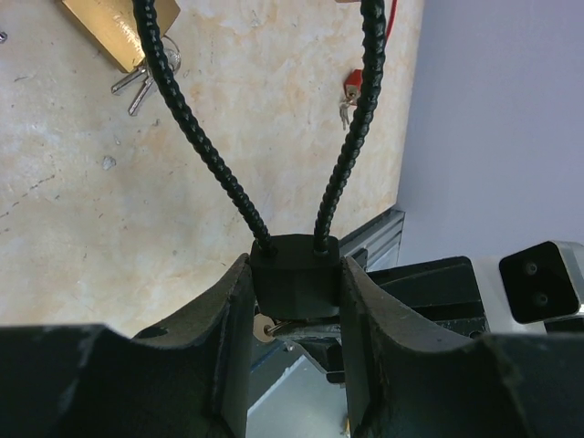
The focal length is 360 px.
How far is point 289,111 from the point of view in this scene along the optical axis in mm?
365

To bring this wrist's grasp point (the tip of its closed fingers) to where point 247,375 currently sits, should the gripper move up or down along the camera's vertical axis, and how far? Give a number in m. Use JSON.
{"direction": "down", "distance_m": 0.031}

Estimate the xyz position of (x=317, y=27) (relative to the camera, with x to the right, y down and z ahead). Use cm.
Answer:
(2.1, -20.1, 37.1)

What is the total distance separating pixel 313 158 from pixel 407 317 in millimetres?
354

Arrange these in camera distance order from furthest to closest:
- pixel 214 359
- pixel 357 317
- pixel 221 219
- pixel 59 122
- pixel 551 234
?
pixel 551 234 → pixel 221 219 → pixel 59 122 → pixel 357 317 → pixel 214 359

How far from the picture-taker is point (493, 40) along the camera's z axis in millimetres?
610

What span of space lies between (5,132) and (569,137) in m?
0.735

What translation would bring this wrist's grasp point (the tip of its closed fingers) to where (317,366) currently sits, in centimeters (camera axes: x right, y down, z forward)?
(1.1, 7.0, 6.6)

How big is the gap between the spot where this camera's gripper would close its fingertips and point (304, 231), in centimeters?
30.0

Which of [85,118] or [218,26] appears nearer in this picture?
[85,118]

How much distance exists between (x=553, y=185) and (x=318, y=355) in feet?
2.015

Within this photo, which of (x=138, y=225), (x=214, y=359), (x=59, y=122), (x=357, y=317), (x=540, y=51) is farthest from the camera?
(x=540, y=51)

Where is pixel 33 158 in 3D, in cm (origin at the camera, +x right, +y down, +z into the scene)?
(-14.0, -3.3, 18.7)

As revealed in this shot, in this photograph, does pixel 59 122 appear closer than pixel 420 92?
Yes

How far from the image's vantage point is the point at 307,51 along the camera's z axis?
0.367 metres

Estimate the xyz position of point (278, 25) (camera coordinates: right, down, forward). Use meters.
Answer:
(-0.016, -0.177, 0.322)

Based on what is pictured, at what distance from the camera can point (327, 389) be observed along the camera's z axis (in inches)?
24.76

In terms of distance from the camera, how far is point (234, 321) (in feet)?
0.296

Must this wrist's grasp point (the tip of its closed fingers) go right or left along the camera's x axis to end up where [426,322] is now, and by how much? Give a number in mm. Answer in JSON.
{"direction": "right", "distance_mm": 29}

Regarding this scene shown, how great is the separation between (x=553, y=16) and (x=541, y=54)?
0.054 meters

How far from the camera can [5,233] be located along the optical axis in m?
0.185

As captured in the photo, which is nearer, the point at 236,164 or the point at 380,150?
the point at 236,164

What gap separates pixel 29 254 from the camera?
197 mm

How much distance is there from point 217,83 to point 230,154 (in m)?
0.059

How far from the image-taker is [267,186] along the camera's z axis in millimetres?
365

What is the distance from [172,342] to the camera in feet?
0.209

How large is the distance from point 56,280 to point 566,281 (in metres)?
0.290
